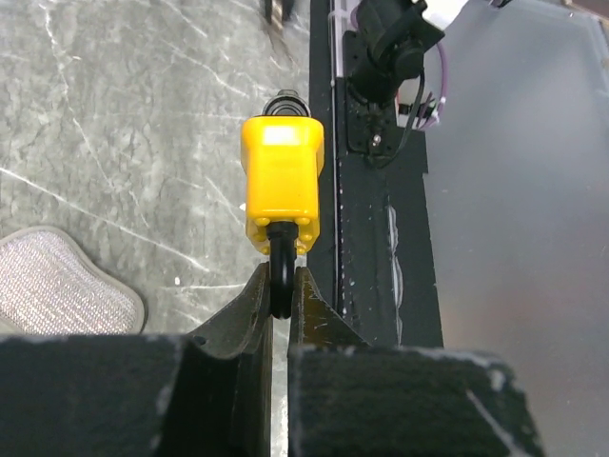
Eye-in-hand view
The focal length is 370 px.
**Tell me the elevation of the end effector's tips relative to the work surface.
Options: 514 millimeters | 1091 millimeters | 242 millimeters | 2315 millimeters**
242 millimeters

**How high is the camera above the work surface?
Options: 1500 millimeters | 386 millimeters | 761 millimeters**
386 millimeters

